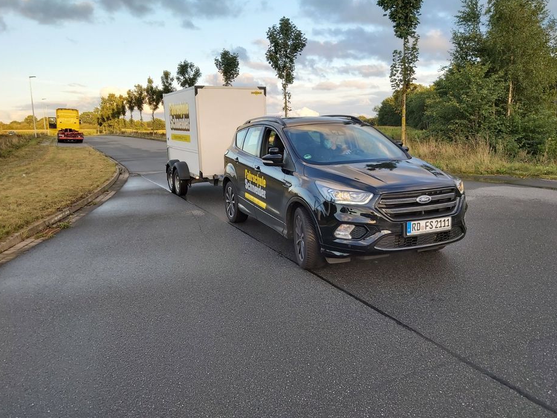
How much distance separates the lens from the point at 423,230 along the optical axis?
4.52m

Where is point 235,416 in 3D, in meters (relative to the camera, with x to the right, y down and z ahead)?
(-0.25, 1.23, 2.50)

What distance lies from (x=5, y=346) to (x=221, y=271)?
2.34 m

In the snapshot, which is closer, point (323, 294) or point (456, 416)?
point (456, 416)

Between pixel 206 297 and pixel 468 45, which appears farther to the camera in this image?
pixel 468 45

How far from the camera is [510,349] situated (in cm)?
314

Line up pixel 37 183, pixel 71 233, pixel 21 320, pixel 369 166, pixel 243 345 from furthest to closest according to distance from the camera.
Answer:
pixel 37 183 > pixel 71 233 > pixel 369 166 > pixel 21 320 > pixel 243 345

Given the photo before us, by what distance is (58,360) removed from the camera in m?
3.22

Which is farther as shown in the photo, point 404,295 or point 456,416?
point 404,295

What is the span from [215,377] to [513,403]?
1886mm

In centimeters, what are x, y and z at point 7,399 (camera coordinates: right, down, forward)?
(-176, 124, 275)

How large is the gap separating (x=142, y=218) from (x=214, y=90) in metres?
3.32

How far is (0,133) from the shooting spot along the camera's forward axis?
48779 mm

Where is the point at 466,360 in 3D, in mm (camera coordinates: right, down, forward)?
(1346, 1086, 3014)

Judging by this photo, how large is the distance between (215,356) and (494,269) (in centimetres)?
344

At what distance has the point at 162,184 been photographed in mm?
13848

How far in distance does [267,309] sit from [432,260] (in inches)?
95.0

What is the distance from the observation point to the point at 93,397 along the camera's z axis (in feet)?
8.98

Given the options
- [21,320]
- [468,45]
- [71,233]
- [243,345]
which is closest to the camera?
[243,345]

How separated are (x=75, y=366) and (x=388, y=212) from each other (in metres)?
3.15

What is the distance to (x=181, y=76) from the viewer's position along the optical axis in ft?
145

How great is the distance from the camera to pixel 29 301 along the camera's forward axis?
4.44m

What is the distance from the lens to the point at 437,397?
260 centimetres
